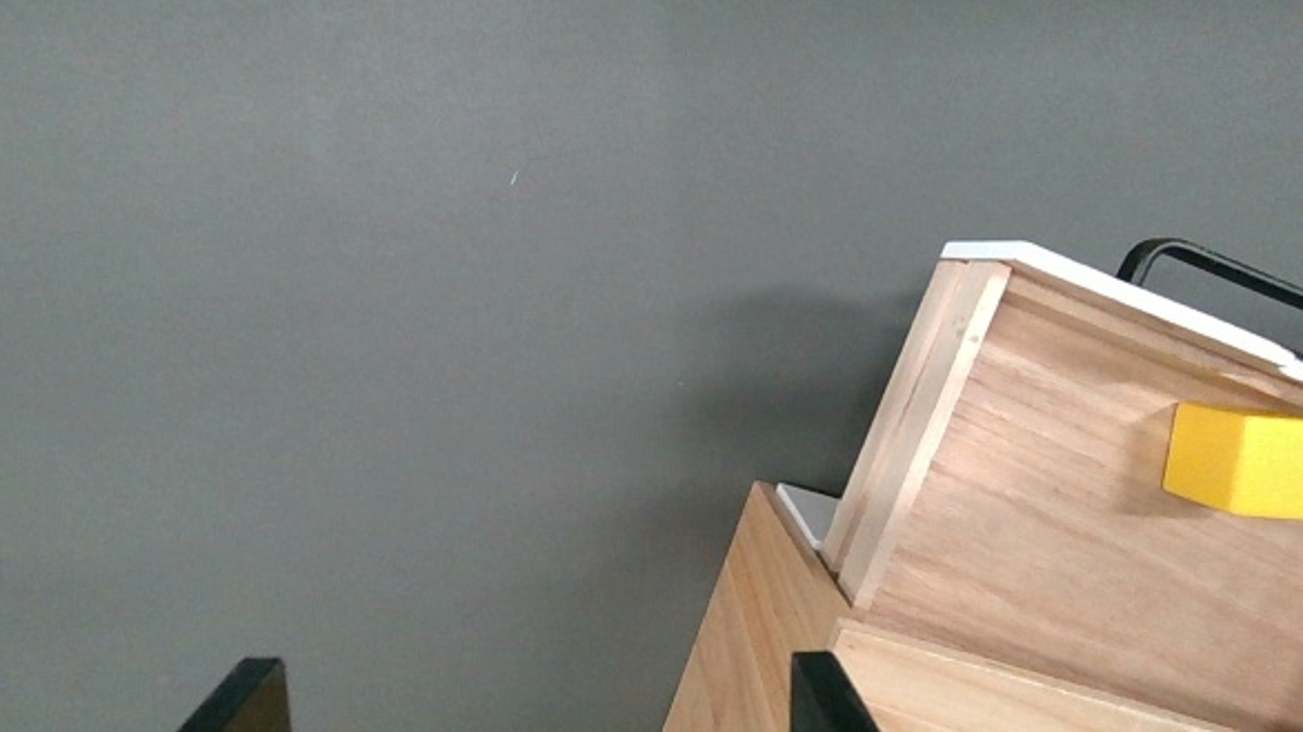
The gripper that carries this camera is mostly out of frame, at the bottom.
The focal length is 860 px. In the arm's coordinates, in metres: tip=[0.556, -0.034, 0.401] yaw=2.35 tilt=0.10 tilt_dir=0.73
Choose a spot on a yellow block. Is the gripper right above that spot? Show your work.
Yellow block: at (1237, 459)
Where the gripper would land: (585, 366)
Offset right in the image: about 0.326 m
Offset up in the image: about -0.028 m
Image right, in the arm's axes = (cos(yaw), sin(yaw)) = (cos(2.35), sin(2.35)) = (-0.703, 0.711)
Image up, in the arm's axes = (-sin(yaw), cos(yaw)) = (-0.711, -0.703)
Move = offset right * image right + offset up * image up = 0.326 * (-0.703, 0.711) + (-0.028) * (-0.711, -0.703) = (-0.209, 0.251) m
Goal = tip + move = (0.556, -0.034) + (-0.209, 0.251) = (0.347, 0.217) m
Distance to move = sqrt((-0.209)^2 + 0.251^2) = 0.327 m
Lined up (within 0.02 m)? 0.327 >= 0.02, so no
